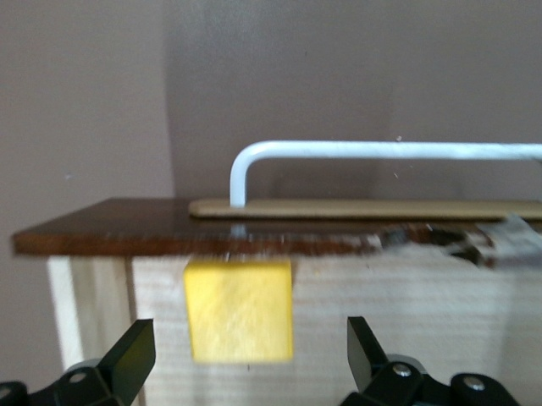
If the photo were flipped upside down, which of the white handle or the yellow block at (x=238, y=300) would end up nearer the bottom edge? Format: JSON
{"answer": "the white handle"}
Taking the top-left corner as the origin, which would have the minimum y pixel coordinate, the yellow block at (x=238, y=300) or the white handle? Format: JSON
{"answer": "the white handle"}
